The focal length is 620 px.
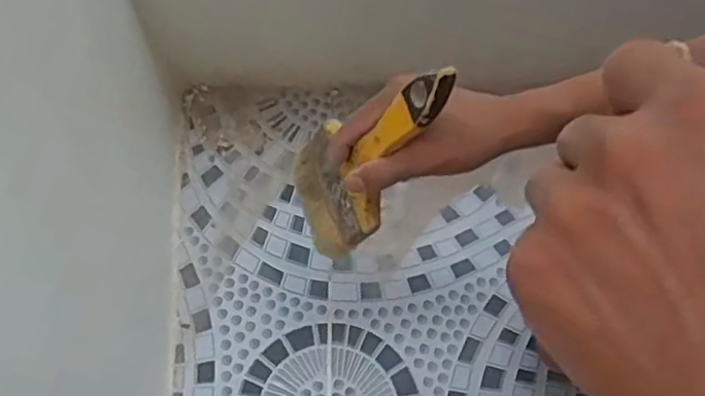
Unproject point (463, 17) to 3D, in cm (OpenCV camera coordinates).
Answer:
(11.4, -18.3, 64.6)

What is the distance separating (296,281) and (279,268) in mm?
24

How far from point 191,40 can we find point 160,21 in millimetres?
45

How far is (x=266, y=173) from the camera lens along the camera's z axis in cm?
74.9

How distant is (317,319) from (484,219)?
0.743 ft

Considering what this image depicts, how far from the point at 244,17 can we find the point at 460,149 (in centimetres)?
35.4

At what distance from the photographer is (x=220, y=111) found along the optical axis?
2.565ft

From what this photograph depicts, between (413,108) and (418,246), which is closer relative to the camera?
(413,108)

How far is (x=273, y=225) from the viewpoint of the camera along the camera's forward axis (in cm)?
72.8

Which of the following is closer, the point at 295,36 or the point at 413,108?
the point at 413,108

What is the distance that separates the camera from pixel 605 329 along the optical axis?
151mm

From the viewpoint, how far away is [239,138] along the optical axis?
30.27 inches

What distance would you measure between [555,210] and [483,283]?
0.552 m

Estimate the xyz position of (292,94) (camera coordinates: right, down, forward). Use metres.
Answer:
(-0.074, -0.127, 0.786)

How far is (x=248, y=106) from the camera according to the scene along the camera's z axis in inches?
30.89

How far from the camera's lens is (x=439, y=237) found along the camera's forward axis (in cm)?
72.4

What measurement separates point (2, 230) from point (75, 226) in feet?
0.210

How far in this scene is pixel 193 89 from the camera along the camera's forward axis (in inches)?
30.94

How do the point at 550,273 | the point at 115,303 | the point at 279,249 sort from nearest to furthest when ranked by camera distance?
the point at 550,273 < the point at 115,303 < the point at 279,249

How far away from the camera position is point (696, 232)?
0.144 m

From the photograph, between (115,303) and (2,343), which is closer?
(2,343)

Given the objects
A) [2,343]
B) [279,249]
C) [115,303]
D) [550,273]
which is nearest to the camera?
[550,273]

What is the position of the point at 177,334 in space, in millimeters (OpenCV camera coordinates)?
(-191, 151, 683)
